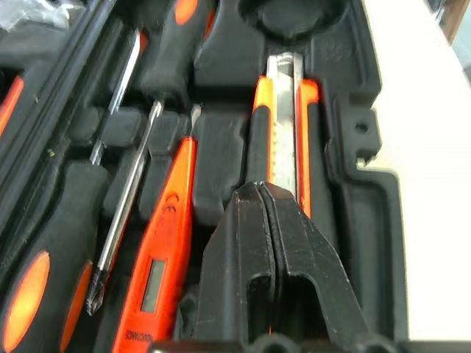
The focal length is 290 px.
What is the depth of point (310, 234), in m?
0.070
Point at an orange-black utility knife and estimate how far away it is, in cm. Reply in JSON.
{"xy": [283, 132], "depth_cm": 11.9}
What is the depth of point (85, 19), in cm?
15.2
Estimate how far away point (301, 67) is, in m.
0.132
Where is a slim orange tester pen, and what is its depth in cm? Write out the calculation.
Position in the image: (165, 251)
Edges: (141, 242), (189, 254)
Apparent span = √((189 - 141)² + (254 - 242)²) = 49 px
True span ≈ 1.7 cm
Distance from the camera = focal length × true span / apparent span = 290 × 1.7 / 49 = 10.1 cm
